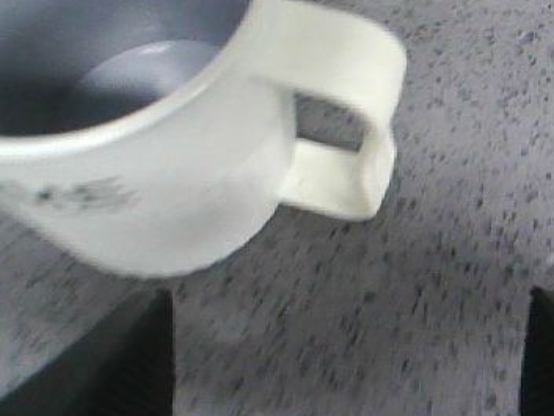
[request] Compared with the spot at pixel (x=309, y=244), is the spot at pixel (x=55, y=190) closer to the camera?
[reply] Yes.
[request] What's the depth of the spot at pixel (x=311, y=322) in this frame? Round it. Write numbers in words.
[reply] Eight inches.
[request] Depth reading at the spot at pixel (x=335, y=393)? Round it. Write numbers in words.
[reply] Eight inches.
